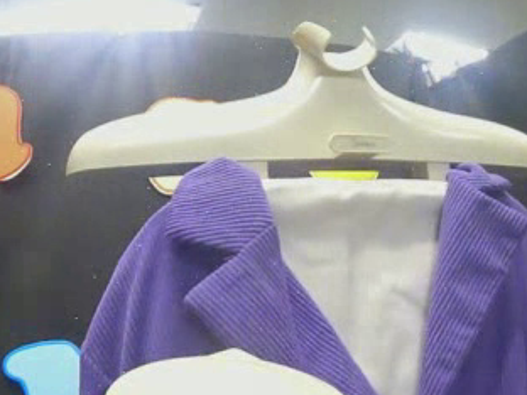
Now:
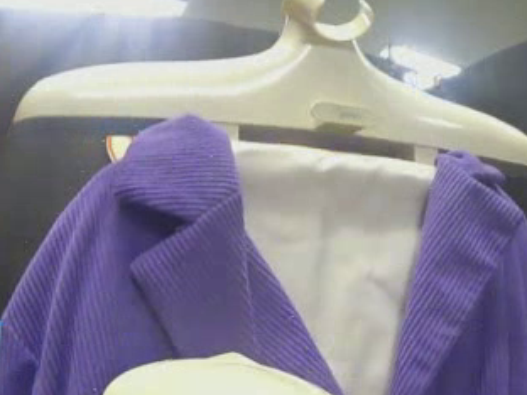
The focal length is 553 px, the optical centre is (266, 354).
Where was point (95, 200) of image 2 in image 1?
[150, 243]
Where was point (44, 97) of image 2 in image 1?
[89, 149]
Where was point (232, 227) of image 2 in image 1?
[270, 254]
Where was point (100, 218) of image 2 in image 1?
[157, 259]
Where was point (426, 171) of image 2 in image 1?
[438, 188]
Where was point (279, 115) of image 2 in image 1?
[301, 149]
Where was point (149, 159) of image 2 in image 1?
[193, 202]
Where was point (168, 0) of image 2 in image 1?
[182, 9]
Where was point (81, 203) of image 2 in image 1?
[139, 246]
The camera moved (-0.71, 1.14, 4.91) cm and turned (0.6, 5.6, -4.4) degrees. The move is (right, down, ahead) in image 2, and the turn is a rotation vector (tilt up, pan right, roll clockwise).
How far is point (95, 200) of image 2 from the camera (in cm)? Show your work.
Match in image 1: (150, 243)
Lens distortion: too large to triangulate
Estimated depth ≈ 27.2 cm
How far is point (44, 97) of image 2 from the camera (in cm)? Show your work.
Match in image 1: (89, 149)
Lens distortion: too large to triangulate
Estimated depth ≈ 28.8 cm
